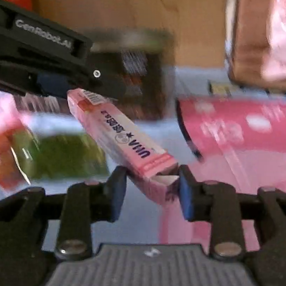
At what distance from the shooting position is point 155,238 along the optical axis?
0.160 m

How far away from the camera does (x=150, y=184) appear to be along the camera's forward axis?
124mm

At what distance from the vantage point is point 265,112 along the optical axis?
0.936 feet

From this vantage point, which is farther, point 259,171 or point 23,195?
point 259,171

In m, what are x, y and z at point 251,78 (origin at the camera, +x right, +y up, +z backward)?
(0.170, 0.098, -0.377)

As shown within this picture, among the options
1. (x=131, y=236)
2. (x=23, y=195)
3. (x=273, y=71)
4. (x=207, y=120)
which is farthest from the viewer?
(x=273, y=71)

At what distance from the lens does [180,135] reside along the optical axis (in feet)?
0.835

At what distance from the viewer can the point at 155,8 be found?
0.448 metres

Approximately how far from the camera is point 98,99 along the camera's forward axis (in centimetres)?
18.9

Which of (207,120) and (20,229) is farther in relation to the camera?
(207,120)

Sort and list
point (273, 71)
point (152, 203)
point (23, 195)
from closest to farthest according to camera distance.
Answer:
1. point (23, 195)
2. point (152, 203)
3. point (273, 71)

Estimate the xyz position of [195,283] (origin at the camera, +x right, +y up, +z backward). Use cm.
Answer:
(1.0, -3.0, -4.9)

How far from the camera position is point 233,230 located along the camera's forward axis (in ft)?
0.220

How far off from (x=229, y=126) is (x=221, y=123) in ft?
0.038

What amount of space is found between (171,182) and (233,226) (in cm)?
5.3

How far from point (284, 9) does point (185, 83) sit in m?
0.195

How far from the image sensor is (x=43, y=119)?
0.294 meters

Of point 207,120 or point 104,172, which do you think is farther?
point 207,120

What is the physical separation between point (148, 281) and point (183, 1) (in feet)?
1.569

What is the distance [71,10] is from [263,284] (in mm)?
561

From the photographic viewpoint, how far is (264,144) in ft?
0.760

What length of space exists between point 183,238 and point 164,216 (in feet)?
0.073

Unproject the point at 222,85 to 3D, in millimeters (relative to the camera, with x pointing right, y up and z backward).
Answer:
(117, 83, -366)
